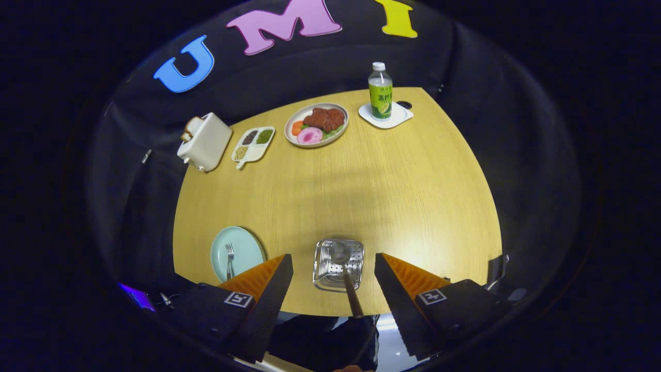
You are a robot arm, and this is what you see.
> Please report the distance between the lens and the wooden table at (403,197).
360 mm
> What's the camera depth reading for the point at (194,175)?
596 mm
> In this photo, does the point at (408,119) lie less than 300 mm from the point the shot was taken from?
no
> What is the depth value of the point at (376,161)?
413 mm
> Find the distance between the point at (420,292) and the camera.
74 mm
